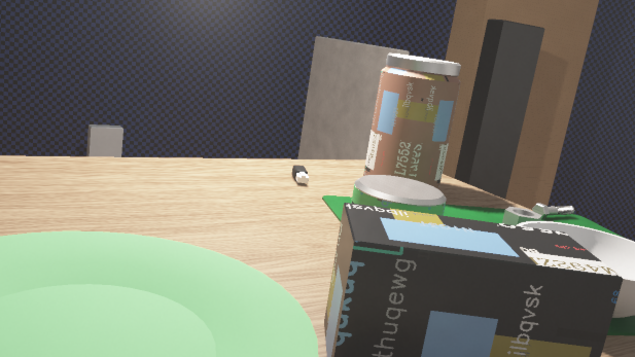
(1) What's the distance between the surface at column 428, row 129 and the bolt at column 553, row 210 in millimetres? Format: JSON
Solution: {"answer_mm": 163}
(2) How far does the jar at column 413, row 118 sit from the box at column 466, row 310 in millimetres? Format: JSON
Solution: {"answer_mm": 376}
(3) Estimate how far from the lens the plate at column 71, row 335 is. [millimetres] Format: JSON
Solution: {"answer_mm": 285}
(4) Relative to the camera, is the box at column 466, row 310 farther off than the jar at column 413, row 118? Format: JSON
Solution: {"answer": false}
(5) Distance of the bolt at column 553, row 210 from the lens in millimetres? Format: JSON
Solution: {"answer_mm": 646}
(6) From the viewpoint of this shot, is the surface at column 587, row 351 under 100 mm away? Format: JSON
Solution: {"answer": false}
